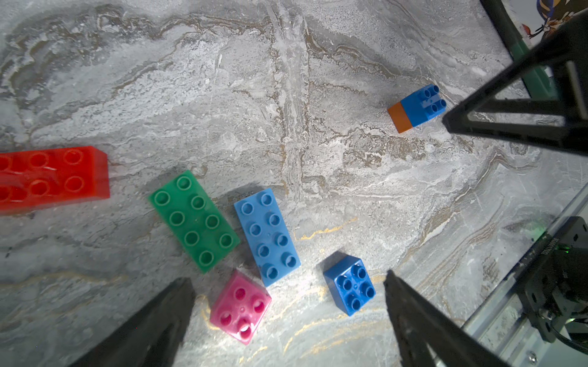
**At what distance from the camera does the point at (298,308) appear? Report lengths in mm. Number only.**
174

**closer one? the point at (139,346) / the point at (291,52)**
point at (139,346)

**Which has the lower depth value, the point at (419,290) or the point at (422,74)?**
point at (419,290)

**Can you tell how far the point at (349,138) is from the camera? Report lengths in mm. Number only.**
221

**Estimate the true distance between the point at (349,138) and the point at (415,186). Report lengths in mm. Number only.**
96

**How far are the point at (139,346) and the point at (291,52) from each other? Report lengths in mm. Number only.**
236

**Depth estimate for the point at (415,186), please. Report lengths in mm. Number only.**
238

